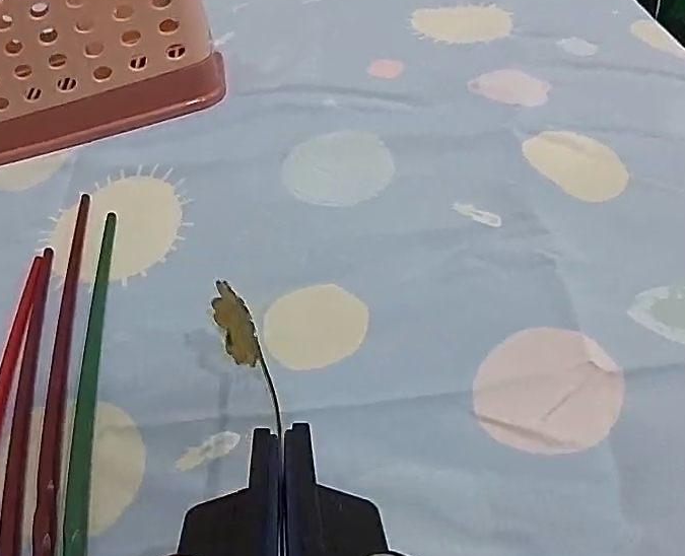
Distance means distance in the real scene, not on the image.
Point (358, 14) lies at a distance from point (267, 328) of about 24.5cm.
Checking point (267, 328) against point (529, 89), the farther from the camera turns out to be point (529, 89).
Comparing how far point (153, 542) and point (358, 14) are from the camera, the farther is point (358, 14).
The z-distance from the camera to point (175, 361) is 20.3cm.
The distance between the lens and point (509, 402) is 18.2cm.
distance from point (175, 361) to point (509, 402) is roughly 10.8cm
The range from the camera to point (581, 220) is 23.1cm.
